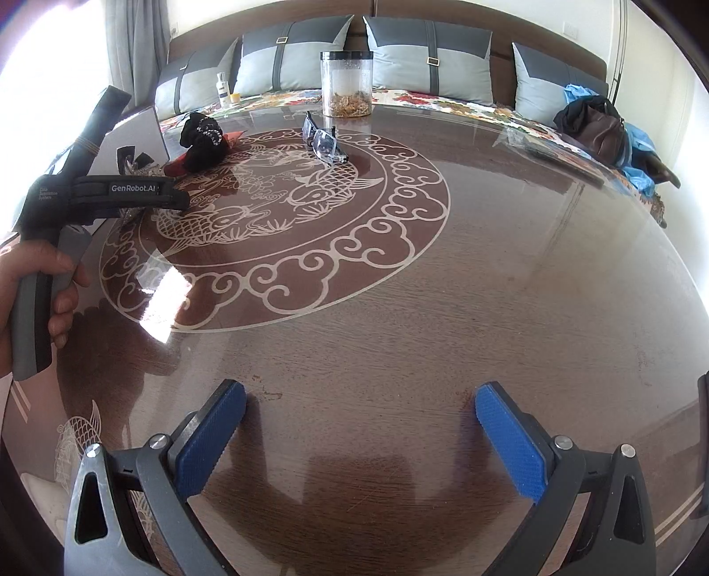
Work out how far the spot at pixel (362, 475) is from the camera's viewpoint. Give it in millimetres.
About 92 millimetres.
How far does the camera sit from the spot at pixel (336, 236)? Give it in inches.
Somewhere near 6.8 inches.
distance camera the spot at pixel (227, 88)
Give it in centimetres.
Approximately 76.1 centimetres.
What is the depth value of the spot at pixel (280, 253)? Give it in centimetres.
Close to 16.4 centimetres.
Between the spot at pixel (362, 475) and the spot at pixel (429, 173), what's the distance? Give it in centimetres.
They're about 24.6 centimetres apart.
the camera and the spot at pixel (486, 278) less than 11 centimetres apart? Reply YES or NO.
NO
